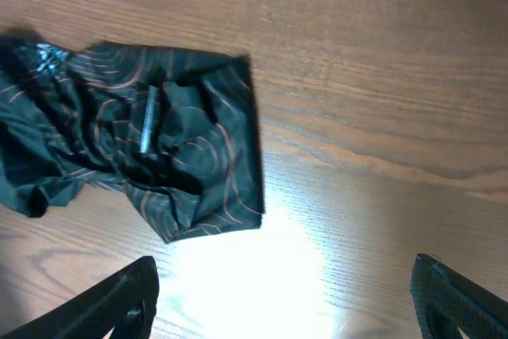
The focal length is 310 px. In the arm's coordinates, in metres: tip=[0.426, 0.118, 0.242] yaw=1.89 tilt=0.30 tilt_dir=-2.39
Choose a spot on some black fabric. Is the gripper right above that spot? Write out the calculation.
Black fabric: at (110, 98)
Going straight down, the gripper lands at: (312, 165)
Error right in the image ≈ -0.237 m
Error up in the image ≈ 0.074 m
Image right, in the arm's axes = (cos(yaw), sin(yaw)) = (cos(1.89), sin(1.89)) = (-0.314, 0.949)
Image up, in the arm's axes = (-sin(yaw), cos(yaw)) = (-0.949, -0.314)
Move = error right * image right + error up * image up = -0.237 * (-0.314, 0.949) + 0.074 * (-0.949, -0.314) = (0.004, -0.248) m
New position = tip + move = (0.426, 0.118) + (0.004, -0.248) = (0.430, -0.130) m
Length of the move = sqrt(0.004^2 + (-0.248)^2) = 0.248 m
Lined up (within 0.02 m)? 0.248 >= 0.02, so no
